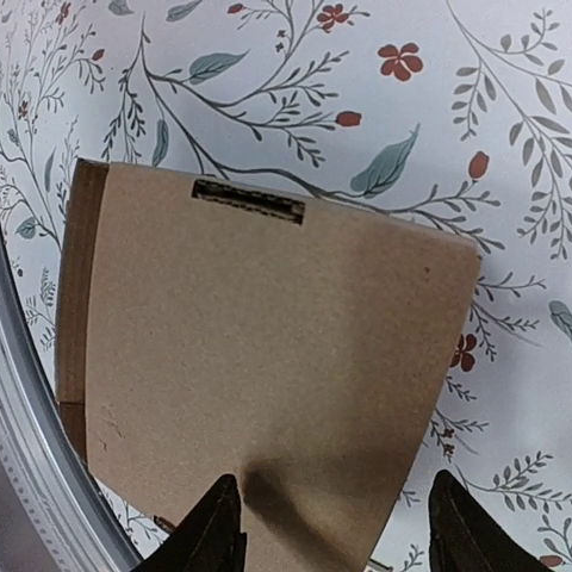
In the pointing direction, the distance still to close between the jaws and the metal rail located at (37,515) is 9.0 cm.
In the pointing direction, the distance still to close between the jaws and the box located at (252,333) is 1.4 cm.
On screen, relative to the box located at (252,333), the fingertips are lower.
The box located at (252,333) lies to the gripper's left.
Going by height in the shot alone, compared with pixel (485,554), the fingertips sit higher.
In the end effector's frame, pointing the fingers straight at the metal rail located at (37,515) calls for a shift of 26.8 cm to the left and 21.7 cm down.
